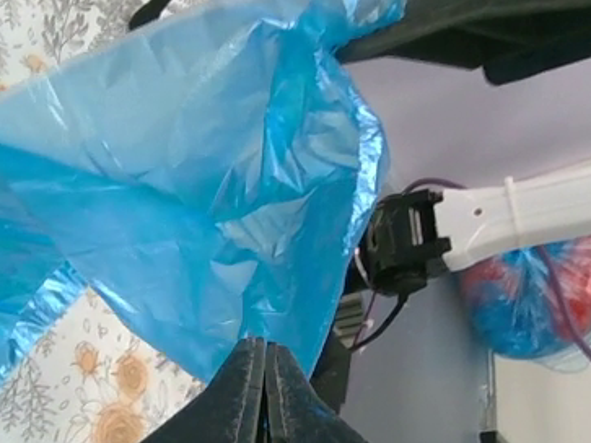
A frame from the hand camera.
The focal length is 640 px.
* **which farther the spot at (288, 427) or the spot at (412, 157):** the spot at (412, 157)
* **camera proximity the spot at (557, 77) vs the spot at (139, 57):** the spot at (139, 57)
* **the spot at (264, 116) camera range:** 18.4 centimeters
* **the spot at (459, 337) depth from viewpoint:** 99.1 centimeters
* **camera-to-spot at (531, 158) distance:** 91.1 centimeters
